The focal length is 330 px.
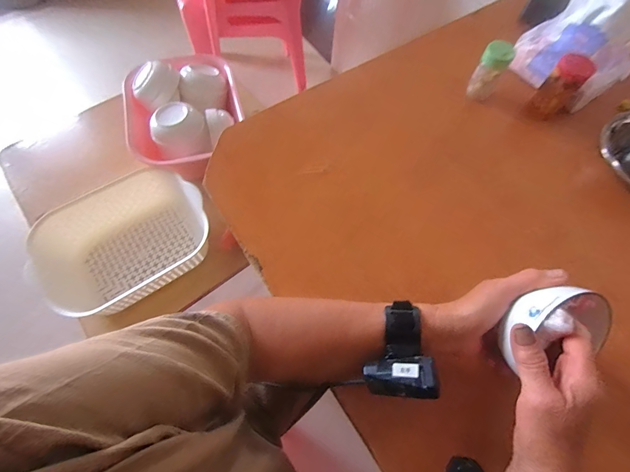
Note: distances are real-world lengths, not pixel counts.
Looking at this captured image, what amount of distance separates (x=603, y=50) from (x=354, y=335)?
57.6cm

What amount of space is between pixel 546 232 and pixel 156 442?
516 mm

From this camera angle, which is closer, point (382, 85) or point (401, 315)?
point (401, 315)

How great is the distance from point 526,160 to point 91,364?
603 millimetres

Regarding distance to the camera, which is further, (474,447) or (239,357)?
(474,447)

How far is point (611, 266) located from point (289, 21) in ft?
3.74

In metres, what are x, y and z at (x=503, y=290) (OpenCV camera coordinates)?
(0.189, 0.055, 0.337)

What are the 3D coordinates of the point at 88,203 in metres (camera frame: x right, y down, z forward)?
(-0.421, -0.061, 0.622)

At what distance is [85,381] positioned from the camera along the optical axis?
0.614 ft

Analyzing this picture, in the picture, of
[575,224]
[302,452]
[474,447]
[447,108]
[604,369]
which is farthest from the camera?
[302,452]

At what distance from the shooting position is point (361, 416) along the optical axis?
1.253 ft

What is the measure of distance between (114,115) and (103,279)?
398mm

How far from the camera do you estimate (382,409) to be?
38.5 cm

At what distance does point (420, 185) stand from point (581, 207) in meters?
0.24

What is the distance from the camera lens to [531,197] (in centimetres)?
49.2

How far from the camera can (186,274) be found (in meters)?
0.66

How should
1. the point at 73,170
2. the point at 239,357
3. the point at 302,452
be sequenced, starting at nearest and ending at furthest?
the point at 239,357, the point at 73,170, the point at 302,452

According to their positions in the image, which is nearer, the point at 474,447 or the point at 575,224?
the point at 474,447

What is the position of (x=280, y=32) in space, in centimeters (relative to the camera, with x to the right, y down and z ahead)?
(-12.2, -71.3, 116.7)

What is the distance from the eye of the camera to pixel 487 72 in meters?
0.53

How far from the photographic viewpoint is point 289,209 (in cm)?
47.9

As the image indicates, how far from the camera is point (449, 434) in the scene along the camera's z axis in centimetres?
37.6

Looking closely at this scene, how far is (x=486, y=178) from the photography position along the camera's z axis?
0.51m
